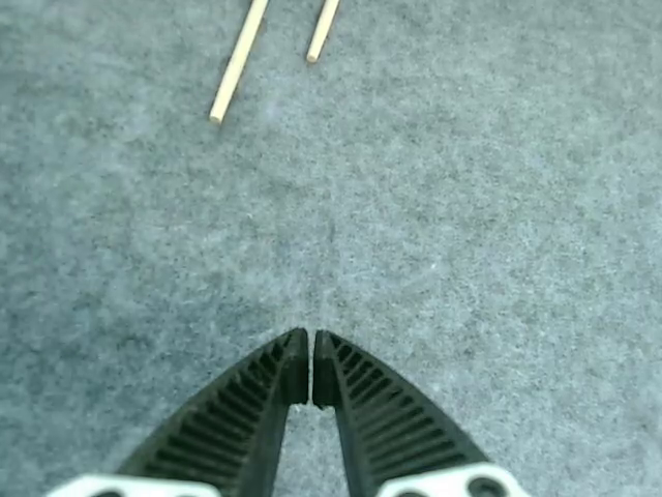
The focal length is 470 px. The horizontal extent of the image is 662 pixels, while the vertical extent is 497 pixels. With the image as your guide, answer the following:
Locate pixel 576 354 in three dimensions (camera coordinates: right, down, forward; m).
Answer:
(0.093, 0.043, 0.190)

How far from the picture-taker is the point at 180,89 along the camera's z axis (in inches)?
8.07

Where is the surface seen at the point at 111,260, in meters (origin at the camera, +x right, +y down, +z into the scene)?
(-0.086, 0.005, 0.171)

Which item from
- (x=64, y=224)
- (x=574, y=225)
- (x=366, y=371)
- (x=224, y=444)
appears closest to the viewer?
(x=224, y=444)

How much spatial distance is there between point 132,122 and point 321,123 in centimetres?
7.9

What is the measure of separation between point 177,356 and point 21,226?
0.246 feet

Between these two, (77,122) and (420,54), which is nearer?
(77,122)

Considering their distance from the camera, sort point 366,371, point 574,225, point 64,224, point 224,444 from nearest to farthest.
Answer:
point 224,444 → point 366,371 → point 64,224 → point 574,225

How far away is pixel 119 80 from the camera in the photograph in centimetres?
20.1

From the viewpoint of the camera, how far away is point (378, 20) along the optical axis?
0.24 metres

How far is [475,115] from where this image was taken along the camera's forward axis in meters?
0.23

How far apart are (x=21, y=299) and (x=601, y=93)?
0.28 metres

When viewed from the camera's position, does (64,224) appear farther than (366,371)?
Yes

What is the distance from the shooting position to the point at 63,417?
148 mm

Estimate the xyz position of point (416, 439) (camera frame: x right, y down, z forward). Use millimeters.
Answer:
(13, 37, 89)

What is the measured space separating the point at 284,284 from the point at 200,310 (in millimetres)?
32

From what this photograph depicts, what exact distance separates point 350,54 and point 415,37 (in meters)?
0.04

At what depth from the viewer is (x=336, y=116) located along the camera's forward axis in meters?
0.21

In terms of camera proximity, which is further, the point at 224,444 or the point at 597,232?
the point at 597,232

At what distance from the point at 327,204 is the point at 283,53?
0.269ft

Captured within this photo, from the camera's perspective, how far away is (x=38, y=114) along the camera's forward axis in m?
0.19

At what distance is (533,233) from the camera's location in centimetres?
20.9

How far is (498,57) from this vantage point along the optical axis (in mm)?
247
